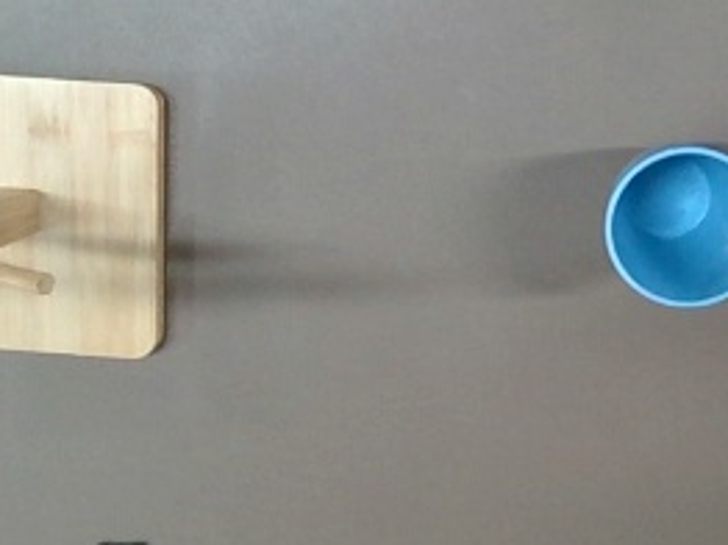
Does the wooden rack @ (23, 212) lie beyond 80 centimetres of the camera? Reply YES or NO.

NO

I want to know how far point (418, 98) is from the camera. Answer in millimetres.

~613 millimetres

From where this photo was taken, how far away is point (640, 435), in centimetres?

~63.4 centimetres

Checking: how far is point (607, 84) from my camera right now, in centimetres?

~59.3 centimetres

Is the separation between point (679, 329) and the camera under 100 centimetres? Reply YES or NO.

YES

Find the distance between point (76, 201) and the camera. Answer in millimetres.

~649 millimetres

